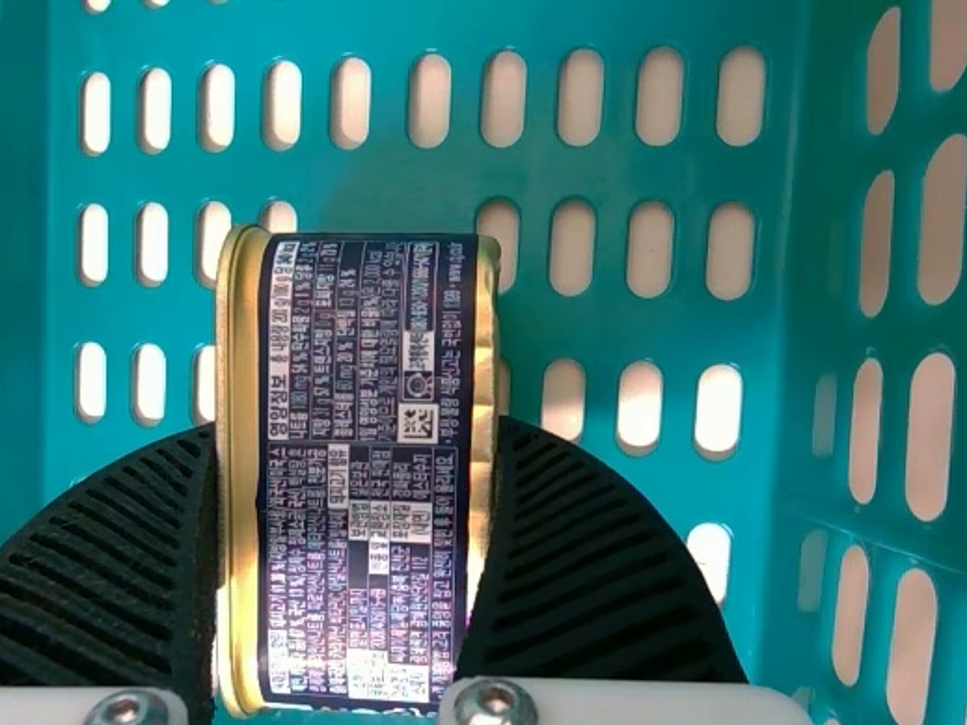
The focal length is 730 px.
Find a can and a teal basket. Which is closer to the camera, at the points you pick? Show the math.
Can: at (356, 340), depth ≈ 12.8 cm
Teal basket: at (774, 237), depth ≈ 16.9 cm
Depths: 12.8 < 16.9
Closer to the camera: can
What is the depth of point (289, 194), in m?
0.183
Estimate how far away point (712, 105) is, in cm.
16.7
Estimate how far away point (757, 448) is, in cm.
17.2
